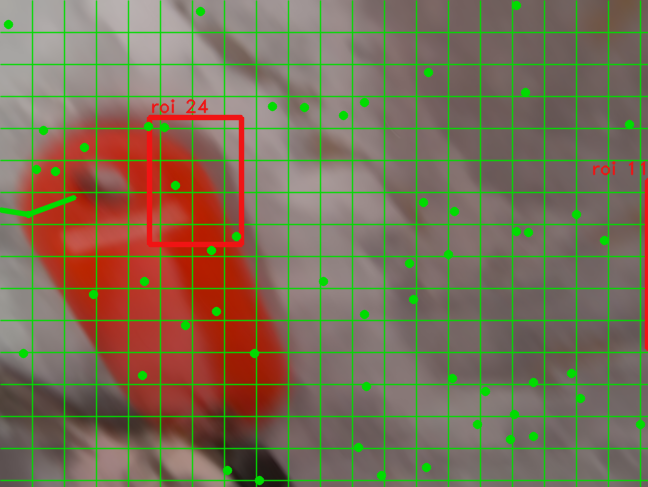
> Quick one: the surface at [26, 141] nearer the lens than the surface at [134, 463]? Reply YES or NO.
YES
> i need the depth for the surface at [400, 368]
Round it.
about 9 centimeters
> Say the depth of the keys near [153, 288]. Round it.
about 7 centimeters
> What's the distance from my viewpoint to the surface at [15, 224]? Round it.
about 7 centimeters
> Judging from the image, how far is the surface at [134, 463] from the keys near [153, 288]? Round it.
about 3 centimeters
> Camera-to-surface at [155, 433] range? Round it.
about 9 centimeters
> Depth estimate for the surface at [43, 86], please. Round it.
about 6 centimeters
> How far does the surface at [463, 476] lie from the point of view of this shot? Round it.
about 11 centimeters
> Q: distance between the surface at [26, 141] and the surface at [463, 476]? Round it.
about 8 centimeters
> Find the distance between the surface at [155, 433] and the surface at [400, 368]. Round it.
about 3 centimeters
